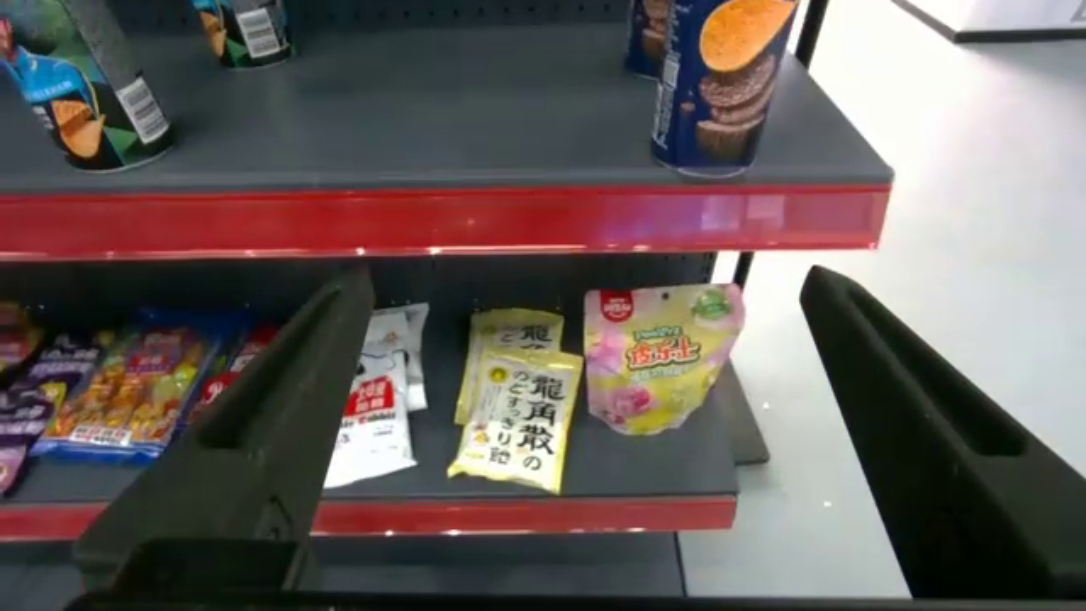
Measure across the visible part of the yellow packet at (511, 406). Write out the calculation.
Physical size ~ 12.0 cm
Endpoints: (476, 400), (571, 417)
Size in the image = sqrt((571 - 476)**2 + (417 - 400)**2) = 97 px
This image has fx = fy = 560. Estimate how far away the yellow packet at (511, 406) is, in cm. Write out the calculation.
Depth = focal length * physical size / size in the image = 560 * 12.0 / 97 = 69.3 cm
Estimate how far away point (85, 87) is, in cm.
31.0
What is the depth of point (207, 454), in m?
0.077
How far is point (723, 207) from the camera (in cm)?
33.2
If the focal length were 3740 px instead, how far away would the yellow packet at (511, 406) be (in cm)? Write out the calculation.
Depth = focal length * physical size / size in the image = 3740 * 12.0 / 97 = 462.7 cm
